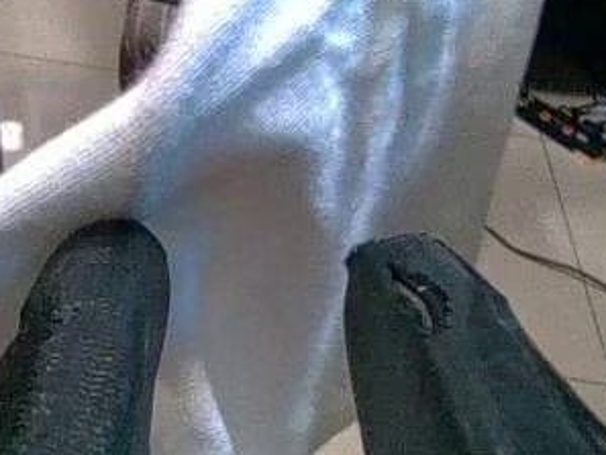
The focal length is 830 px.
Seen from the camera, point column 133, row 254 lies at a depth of 3 in.
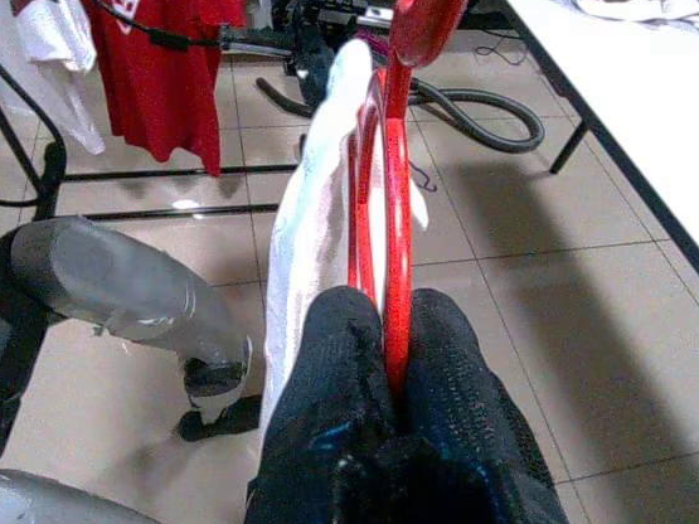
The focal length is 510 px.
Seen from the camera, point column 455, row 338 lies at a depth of 3 in.
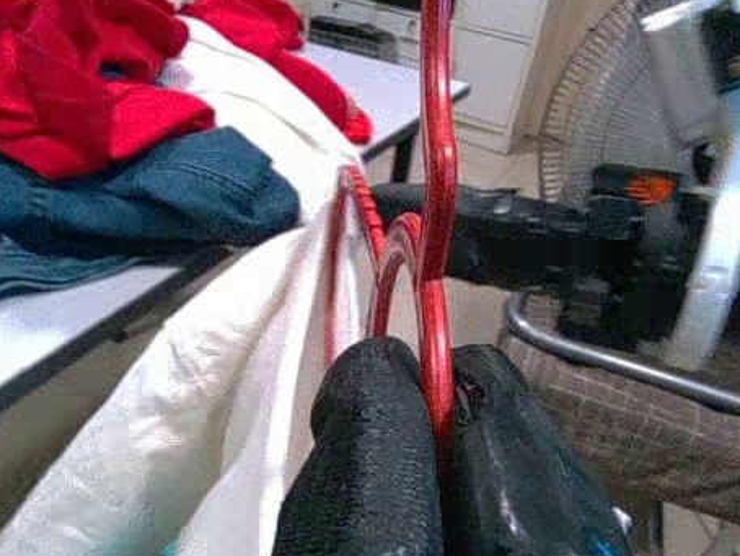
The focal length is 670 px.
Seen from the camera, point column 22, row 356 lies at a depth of 13 in.
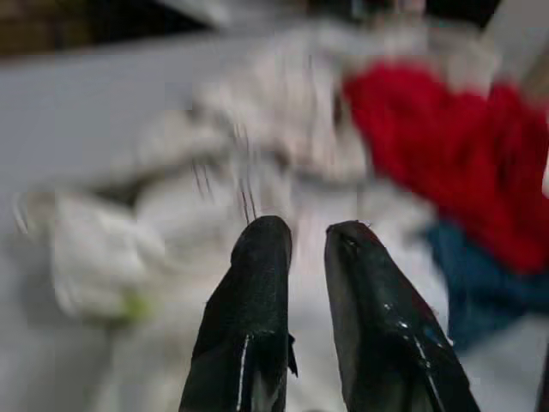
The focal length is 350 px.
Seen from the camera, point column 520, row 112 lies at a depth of 12 in.
